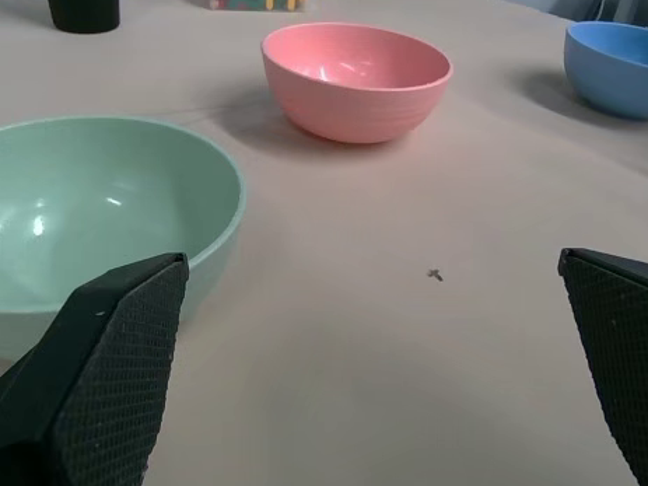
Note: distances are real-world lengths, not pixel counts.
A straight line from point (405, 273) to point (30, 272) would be 177 millimeters long.
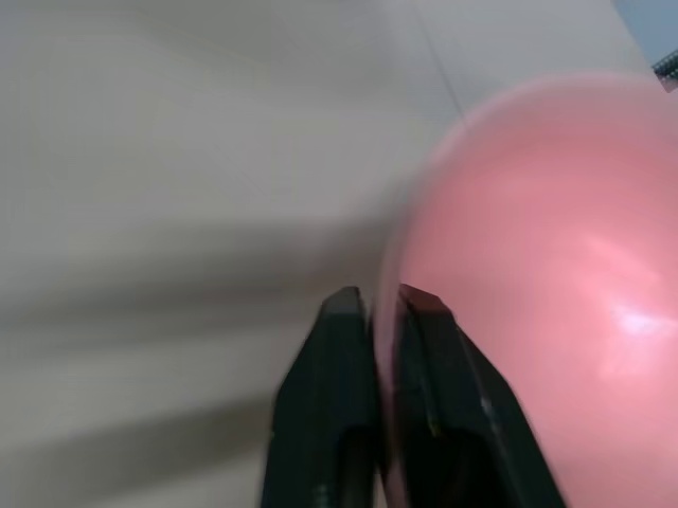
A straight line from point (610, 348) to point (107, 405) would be 148 millimeters long.
